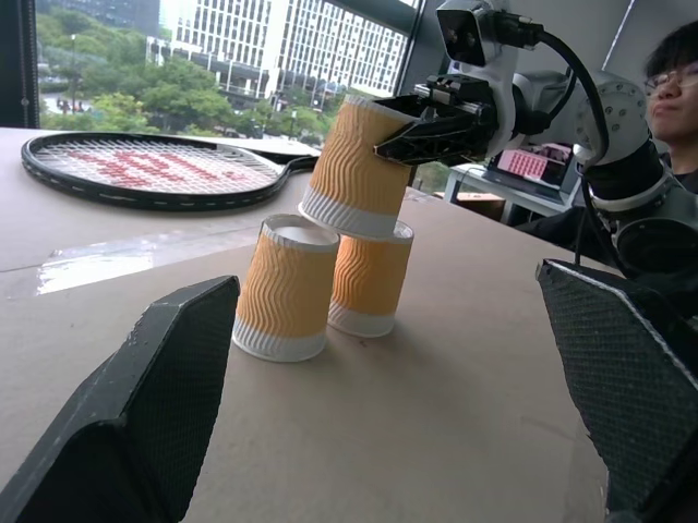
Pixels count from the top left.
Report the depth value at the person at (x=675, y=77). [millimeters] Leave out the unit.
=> 886
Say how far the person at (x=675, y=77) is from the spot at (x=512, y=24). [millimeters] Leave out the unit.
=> 861
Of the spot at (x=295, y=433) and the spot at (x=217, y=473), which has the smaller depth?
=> spot at (x=217, y=473)
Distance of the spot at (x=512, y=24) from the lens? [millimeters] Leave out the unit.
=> 284
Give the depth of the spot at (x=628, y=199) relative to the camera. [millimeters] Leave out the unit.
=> 384
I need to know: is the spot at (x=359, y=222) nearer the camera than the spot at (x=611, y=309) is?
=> no
